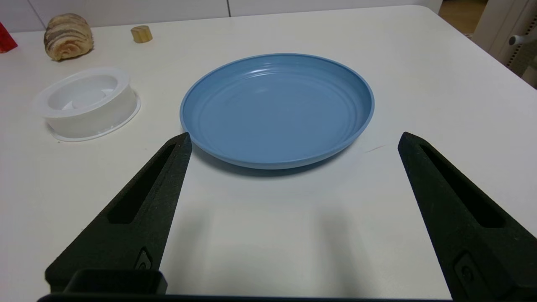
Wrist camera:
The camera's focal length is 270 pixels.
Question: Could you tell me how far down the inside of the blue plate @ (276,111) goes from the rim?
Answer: 2 cm.

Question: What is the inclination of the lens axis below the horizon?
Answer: 44°.

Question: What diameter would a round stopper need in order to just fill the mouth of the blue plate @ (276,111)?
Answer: 19 cm.

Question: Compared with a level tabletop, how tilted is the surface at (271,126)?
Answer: 1°.

